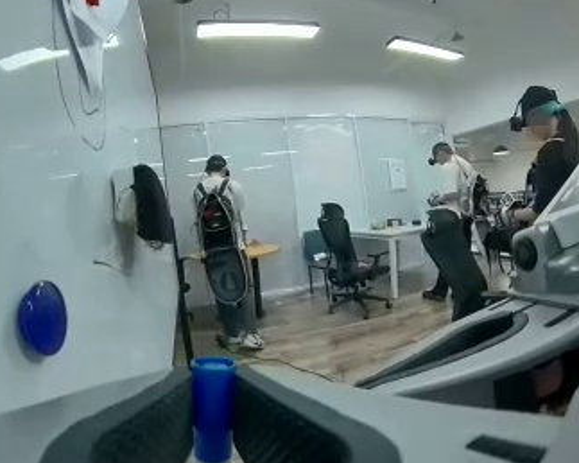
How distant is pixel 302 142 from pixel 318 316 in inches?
83.85

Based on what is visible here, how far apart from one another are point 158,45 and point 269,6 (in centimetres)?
139.9

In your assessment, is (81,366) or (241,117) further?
(241,117)

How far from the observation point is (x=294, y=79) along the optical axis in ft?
11.204

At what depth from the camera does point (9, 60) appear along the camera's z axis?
5.9 centimetres

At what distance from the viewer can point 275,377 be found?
0.096 meters

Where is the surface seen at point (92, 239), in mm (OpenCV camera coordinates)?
(-128, 5, 147)

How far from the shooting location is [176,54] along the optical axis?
9.329 feet

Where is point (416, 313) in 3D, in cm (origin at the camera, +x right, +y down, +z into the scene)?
(129.9, 79.4, 270.4)

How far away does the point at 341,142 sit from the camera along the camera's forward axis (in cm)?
366.7

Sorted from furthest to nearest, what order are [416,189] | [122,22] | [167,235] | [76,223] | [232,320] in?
[416,189] → [232,320] → [122,22] → [167,235] → [76,223]

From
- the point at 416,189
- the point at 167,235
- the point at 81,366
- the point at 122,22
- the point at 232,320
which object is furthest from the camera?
the point at 416,189

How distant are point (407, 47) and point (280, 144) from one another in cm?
193.7

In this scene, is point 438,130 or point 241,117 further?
point 438,130

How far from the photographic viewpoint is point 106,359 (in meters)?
0.139

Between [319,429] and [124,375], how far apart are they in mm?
186

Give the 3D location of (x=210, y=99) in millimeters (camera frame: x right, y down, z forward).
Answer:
(-911, -1668, 3102)

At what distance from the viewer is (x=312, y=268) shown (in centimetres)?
348.8

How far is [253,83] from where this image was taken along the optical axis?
127.88 inches

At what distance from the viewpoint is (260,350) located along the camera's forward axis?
208.9 centimetres

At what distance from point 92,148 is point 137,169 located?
5.2 centimetres

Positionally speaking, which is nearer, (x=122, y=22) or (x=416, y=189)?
(x=122, y=22)

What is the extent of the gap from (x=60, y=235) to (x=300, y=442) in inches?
5.29
